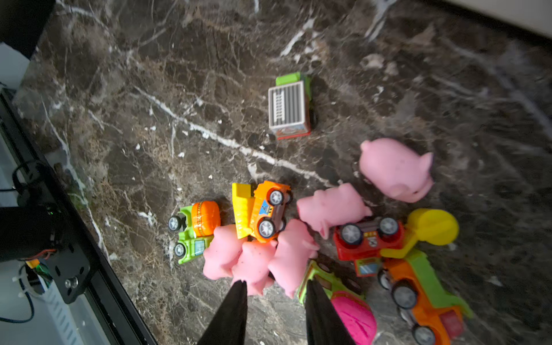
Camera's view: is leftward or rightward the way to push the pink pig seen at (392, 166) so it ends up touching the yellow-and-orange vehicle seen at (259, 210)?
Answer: leftward
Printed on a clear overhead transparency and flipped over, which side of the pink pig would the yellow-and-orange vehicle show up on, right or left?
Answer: right
